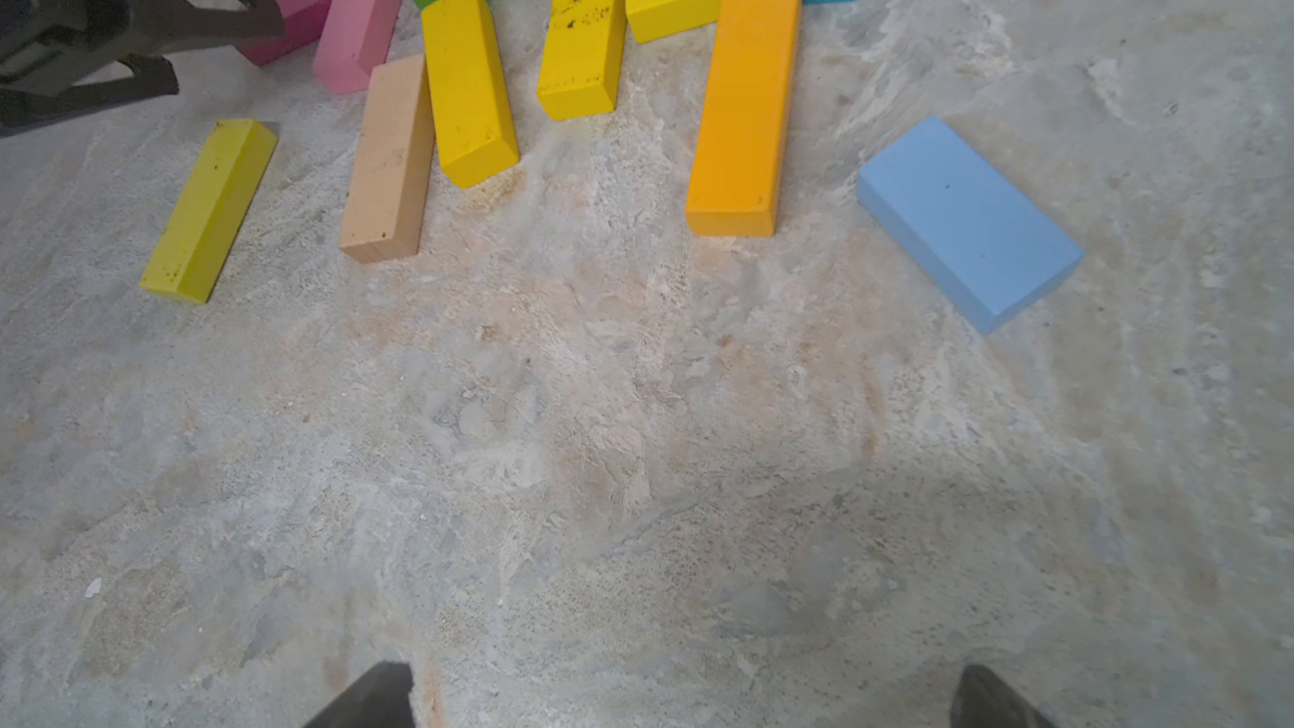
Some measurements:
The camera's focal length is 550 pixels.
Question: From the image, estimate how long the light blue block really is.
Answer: 6.2 centimeters.

